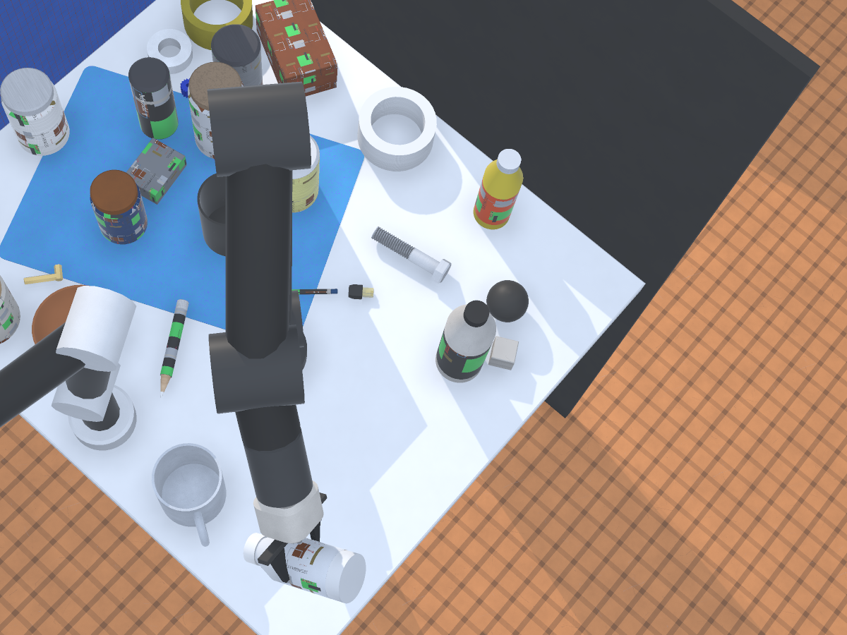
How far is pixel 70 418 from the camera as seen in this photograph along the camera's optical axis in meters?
1.550

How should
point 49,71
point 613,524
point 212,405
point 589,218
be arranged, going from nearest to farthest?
point 212,405 < point 589,218 < point 49,71 < point 613,524

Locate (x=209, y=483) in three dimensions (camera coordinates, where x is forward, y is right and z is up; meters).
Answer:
(1.567, -0.270, -0.210)

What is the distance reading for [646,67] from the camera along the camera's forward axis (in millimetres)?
1560

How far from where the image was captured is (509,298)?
1.639m

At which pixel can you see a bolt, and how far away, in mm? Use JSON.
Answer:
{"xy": [413, 255], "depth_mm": 1682}

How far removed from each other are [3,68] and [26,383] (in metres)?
0.916

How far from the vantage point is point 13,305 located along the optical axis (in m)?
1.582

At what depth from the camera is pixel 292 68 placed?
5.651 ft

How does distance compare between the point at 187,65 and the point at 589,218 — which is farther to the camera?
the point at 589,218

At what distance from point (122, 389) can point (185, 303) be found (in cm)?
14.5

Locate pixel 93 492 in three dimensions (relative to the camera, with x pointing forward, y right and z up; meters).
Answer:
(2.489, -0.661, -0.350)

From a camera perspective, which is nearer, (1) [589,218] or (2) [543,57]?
(2) [543,57]

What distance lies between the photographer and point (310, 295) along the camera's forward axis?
1.673m

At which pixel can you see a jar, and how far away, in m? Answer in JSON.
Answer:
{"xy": [118, 207], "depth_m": 1.578}

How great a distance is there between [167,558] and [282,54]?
45.51 inches

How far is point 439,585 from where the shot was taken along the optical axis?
97.95 inches

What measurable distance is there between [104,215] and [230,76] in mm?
243

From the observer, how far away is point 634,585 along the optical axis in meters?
2.525
